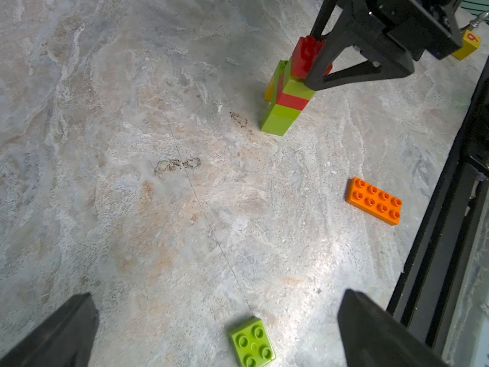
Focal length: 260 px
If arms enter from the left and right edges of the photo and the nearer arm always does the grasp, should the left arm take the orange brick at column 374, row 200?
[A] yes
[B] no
[B] no
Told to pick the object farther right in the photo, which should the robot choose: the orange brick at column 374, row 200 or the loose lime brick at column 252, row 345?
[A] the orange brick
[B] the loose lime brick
[A] the orange brick
